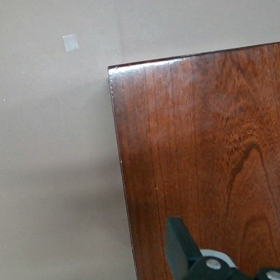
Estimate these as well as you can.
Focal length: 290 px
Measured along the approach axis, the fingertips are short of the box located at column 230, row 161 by 173 millimeters.
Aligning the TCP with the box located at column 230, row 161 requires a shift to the right.
